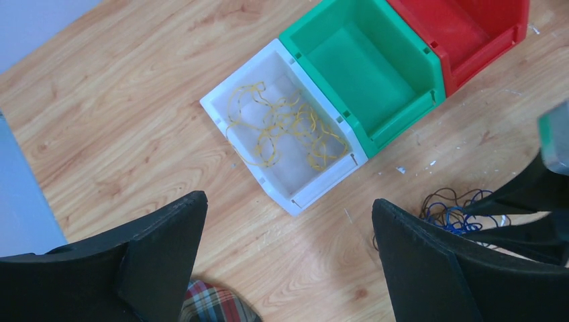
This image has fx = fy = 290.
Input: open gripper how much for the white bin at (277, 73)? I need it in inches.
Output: About 4.5 in.
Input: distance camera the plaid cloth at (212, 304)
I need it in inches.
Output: About 14.9 in.
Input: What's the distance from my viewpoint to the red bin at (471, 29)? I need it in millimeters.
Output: About 385 mm.
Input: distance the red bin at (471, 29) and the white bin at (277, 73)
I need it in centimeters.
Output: About 26.8 cm.
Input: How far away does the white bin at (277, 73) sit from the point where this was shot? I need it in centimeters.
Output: About 39.6 cm.
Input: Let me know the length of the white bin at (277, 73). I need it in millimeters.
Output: About 185 mm.
